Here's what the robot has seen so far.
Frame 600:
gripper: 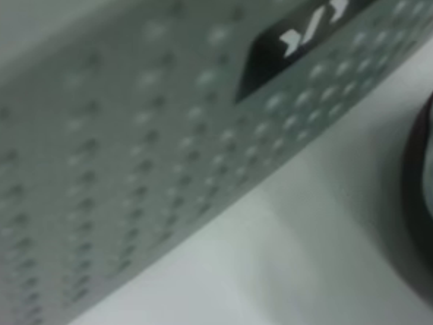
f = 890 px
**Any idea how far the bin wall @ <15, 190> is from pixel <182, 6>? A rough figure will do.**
30 millimetres

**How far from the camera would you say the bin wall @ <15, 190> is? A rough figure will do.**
102 millimetres

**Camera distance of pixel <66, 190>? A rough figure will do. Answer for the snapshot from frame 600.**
115 millimetres

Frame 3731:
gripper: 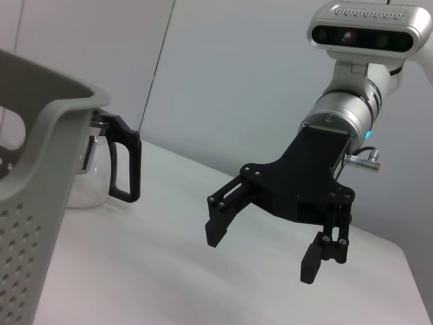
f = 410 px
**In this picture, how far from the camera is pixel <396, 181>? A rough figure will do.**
818 millimetres

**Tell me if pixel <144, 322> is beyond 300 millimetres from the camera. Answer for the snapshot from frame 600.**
Nope

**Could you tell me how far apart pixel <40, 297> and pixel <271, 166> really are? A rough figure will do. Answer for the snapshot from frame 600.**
76 millimetres

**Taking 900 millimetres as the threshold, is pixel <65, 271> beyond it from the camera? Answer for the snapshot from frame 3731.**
Nope

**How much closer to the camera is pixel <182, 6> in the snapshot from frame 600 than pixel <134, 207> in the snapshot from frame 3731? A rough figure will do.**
475 millimetres

